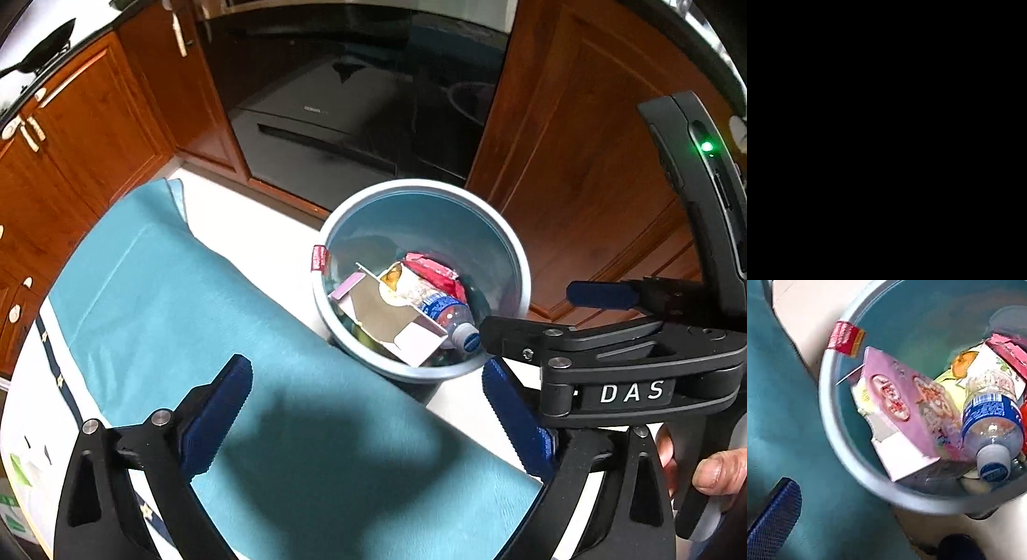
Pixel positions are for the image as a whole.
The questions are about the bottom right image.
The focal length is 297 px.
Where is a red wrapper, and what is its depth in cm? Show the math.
Pixel: (845, 337)
Opposite edges: (840, 353), (852, 324)
Apparent span = sqrt((852 - 840)**2 + (353 - 324)**2) = 31 px
True span ~ 3.1 cm
Distance from the camera = focal length * true span / apparent span = 297 * 3.1 / 31 = 29.7 cm
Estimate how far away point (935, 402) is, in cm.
30.3
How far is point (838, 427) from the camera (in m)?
0.25
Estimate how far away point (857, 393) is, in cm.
21.5
